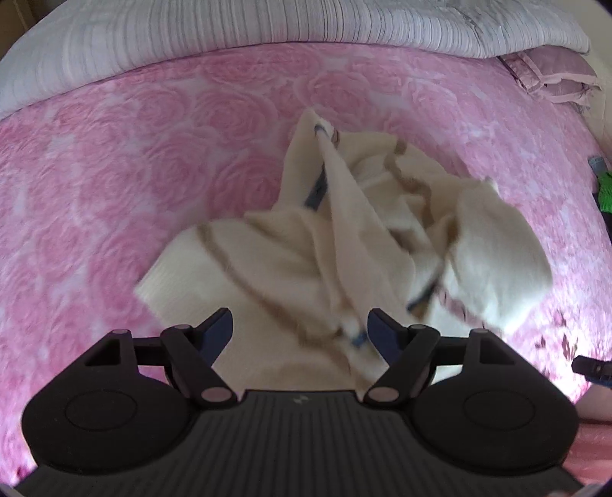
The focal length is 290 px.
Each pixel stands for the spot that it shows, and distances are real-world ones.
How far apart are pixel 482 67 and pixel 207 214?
0.81 meters

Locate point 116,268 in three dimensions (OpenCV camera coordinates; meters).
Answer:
(-0.230, 0.029, 0.306)

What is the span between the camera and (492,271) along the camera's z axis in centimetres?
24.4

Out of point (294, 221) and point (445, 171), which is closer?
point (294, 221)

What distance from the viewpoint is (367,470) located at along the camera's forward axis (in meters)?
0.04

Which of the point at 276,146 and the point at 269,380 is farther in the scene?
the point at 276,146

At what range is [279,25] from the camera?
439 millimetres

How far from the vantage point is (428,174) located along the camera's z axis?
36.2 cm

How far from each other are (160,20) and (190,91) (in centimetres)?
18.9

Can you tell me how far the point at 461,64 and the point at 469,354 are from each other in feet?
2.56

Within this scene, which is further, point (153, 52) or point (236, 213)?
point (153, 52)

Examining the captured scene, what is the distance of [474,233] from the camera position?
24.9 cm

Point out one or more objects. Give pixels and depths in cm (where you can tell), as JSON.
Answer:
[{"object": "pink rose-patterned bedspread", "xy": [114, 172], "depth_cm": 35.8}, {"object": "cream sweater", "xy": [344, 244]}, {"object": "grey-white ribbed quilt", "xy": [306, 34], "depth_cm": 46.8}]

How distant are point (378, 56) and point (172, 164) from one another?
18.57 inches

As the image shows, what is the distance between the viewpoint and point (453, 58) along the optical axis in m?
0.55

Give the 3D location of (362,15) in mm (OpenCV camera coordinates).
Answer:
(133, -481, 444)

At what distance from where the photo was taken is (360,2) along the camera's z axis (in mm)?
435

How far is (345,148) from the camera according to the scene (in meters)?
0.39
